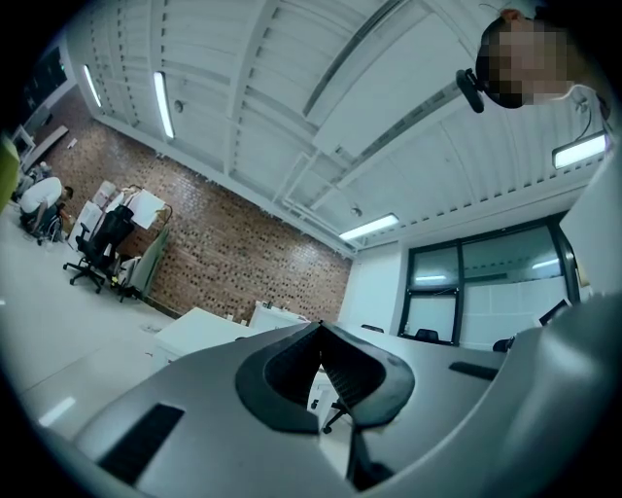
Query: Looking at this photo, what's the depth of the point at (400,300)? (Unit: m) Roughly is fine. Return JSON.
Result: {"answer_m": 2.3}
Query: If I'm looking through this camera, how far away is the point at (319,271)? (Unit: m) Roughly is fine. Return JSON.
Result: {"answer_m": 3.1}
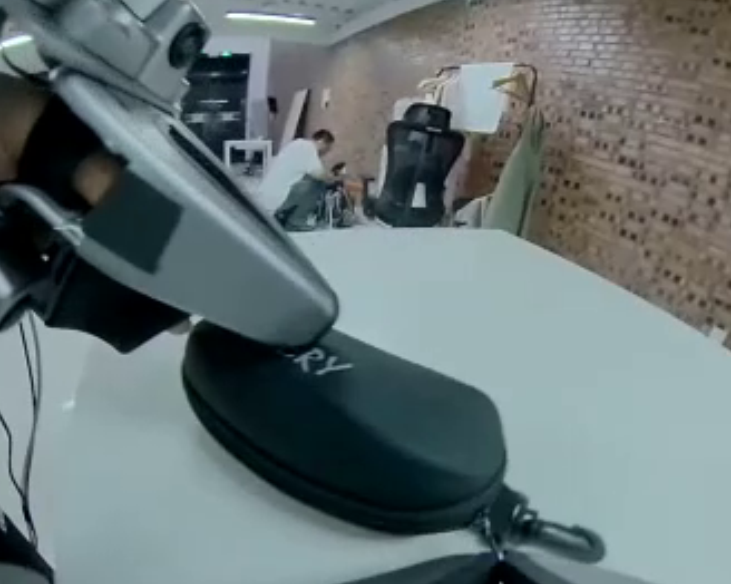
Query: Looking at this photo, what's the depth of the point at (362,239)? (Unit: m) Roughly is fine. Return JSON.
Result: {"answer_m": 0.5}
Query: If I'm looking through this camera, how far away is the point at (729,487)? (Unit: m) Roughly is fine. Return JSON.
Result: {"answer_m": 0.1}
